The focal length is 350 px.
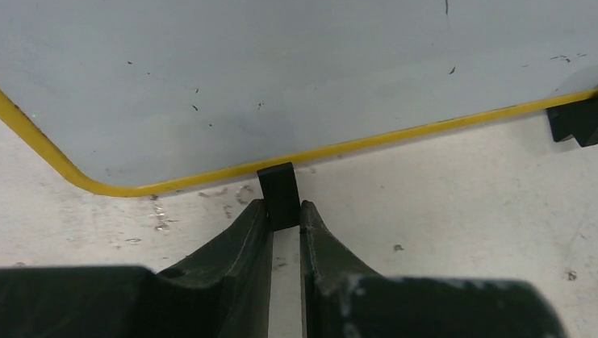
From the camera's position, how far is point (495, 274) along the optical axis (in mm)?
172

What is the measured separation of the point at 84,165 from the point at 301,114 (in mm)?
74

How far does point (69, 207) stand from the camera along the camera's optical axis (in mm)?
149

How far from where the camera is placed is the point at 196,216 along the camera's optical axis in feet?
0.509

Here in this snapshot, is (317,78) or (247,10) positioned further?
(317,78)

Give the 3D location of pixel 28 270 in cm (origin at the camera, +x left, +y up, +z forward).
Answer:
(2.7, -1.0, 3.5)

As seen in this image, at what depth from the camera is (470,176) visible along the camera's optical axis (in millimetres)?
172

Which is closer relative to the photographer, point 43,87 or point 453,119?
point 43,87

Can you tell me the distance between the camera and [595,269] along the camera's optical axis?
17.9cm

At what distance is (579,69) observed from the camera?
0.409 feet

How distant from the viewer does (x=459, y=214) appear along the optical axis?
0.171m

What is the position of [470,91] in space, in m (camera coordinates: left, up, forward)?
(-0.059, 0.027, 0.120)

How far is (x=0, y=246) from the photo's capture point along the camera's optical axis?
0.145m

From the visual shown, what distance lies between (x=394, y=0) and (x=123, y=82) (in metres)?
0.071

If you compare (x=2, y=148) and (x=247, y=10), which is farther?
(x=2, y=148)

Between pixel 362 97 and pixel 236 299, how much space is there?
7.2cm

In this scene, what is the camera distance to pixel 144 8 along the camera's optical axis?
7.5 centimetres

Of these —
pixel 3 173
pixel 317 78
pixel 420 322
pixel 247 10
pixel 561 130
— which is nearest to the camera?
pixel 420 322

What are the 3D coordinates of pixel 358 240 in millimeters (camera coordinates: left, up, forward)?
(-28, -34, 164)

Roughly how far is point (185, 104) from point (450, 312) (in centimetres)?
8.9

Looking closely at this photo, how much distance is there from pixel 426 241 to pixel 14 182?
0.186m

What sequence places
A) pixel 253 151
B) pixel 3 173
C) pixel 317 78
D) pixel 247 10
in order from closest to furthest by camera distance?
pixel 247 10, pixel 317 78, pixel 253 151, pixel 3 173
